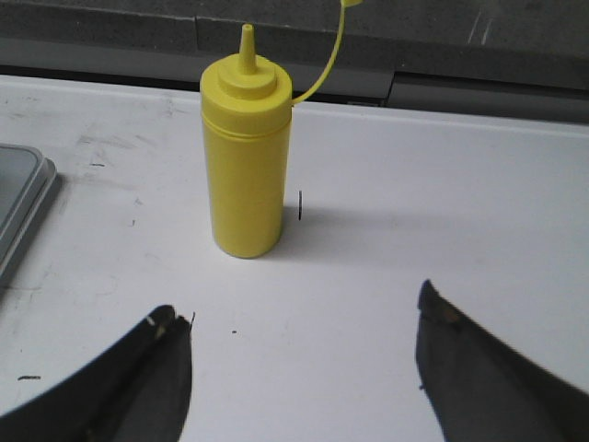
lens-to-point (369,136) distance - 52 cm
depth of point (122,417) - 7 cm
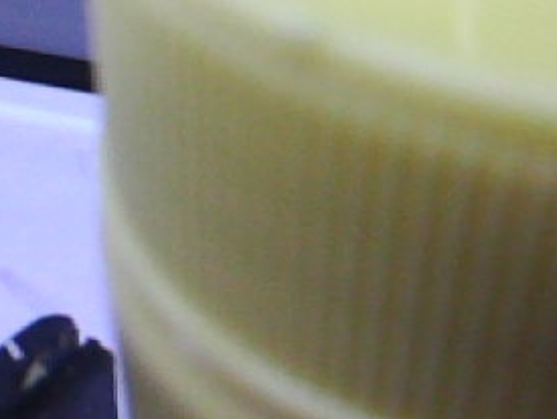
lens-to-point (375,361) distance - 17 cm
depth of point (77,316) - 26 cm
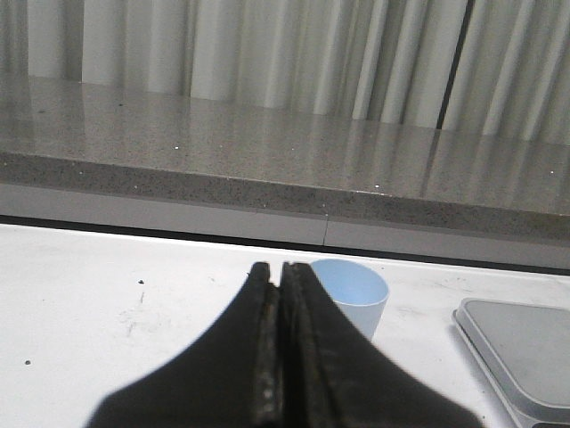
lens-to-point (525,28) distance - 114 cm
depth of point (545,320) - 45 cm
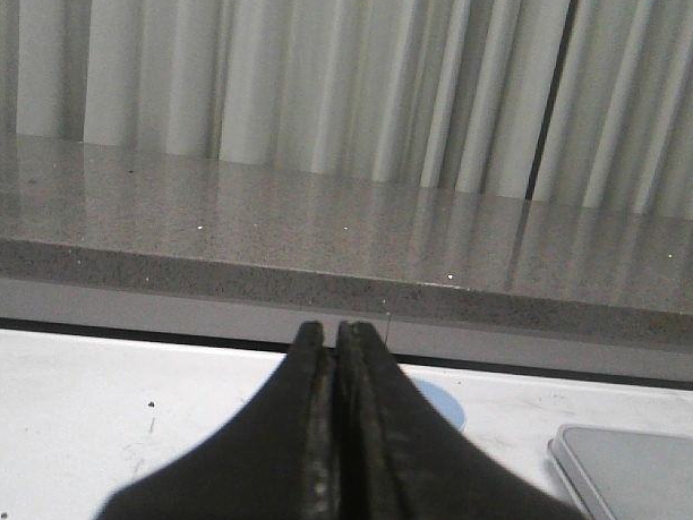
lens-to-point (365,458) distance - 8 cm
depth of point (17,488) - 38 cm
